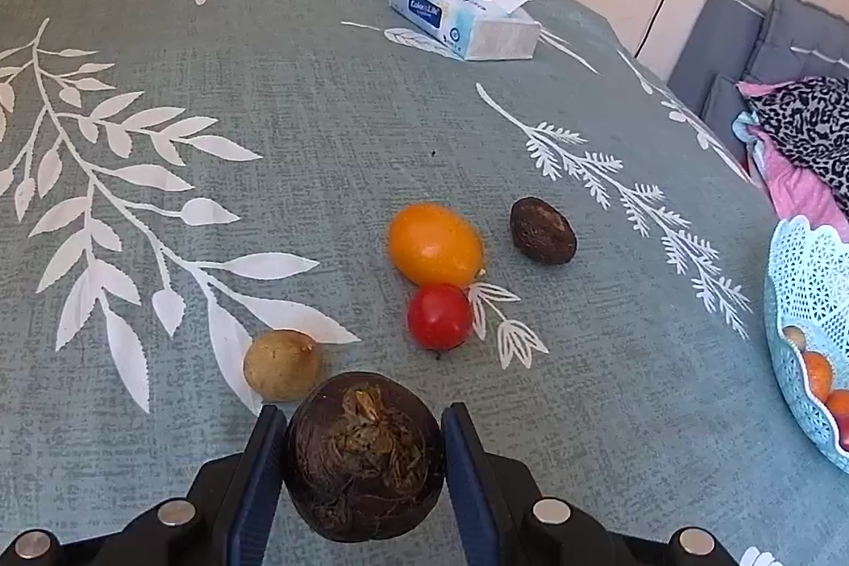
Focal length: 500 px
| d(the tissue box at column 462, row 9, the dark brown round fruit at column 364, row 456) (inches) | 15.1 |
| d(the red tomato at column 438, row 314, the small tan fruit at column 280, row 364) (inches) | 2.6 |
| d(the table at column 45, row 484, the orange fruit at column 434, row 242) (inches) | 7.2 |
| breadth of the red tomato (inches) | 1.1 |
| the table depth estimate (inches) | 5.5 |
